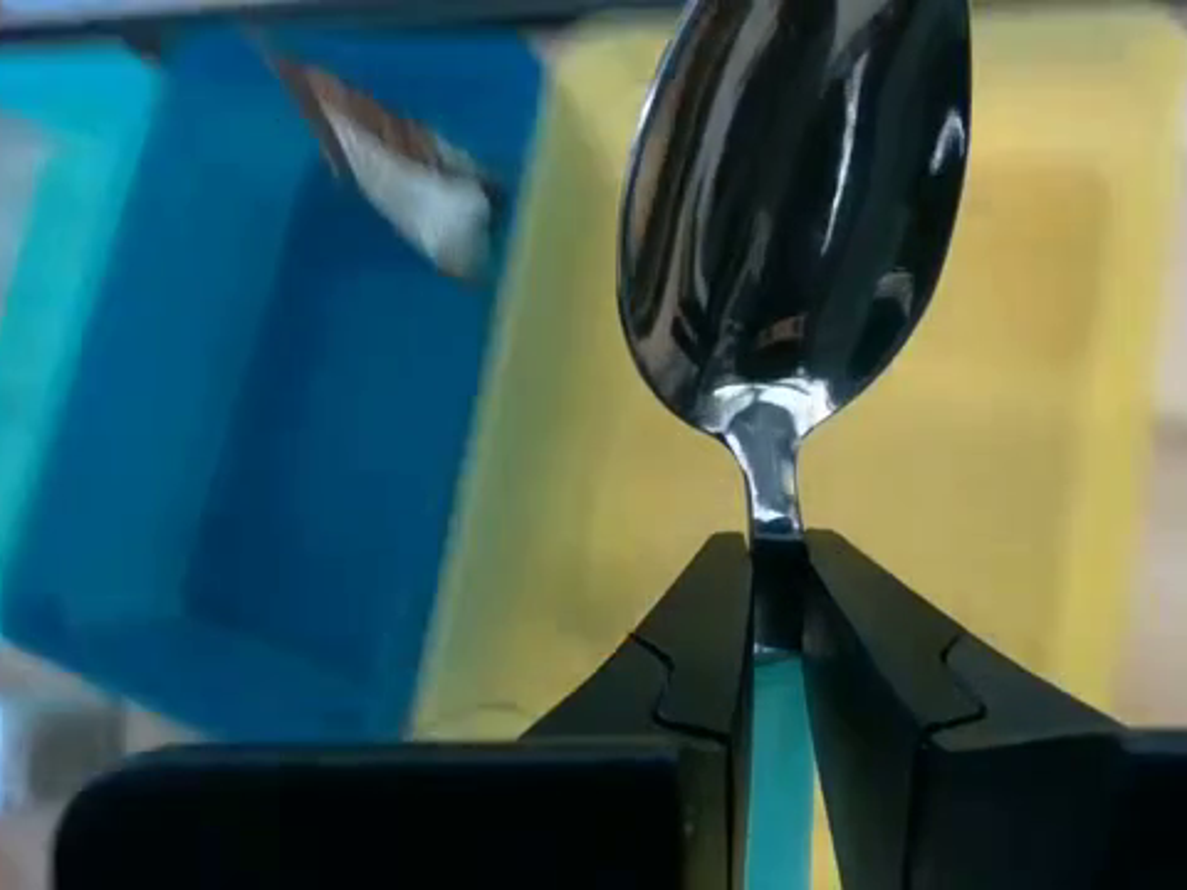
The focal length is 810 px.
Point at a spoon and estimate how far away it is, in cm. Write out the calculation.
Location: (799, 149)
Edge pixels: (619, 242), (931, 294)
Apparent size = sqrt((931 - 619)^2 + (294 - 242)^2) = 316 px
Physical size ≈ 4.1 cm
Distance = focal length * physical size / apparent size = 810 * 4.1 / 316 = 10.5 cm
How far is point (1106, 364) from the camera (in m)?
0.257
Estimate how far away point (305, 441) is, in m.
0.357
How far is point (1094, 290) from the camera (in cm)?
26.2
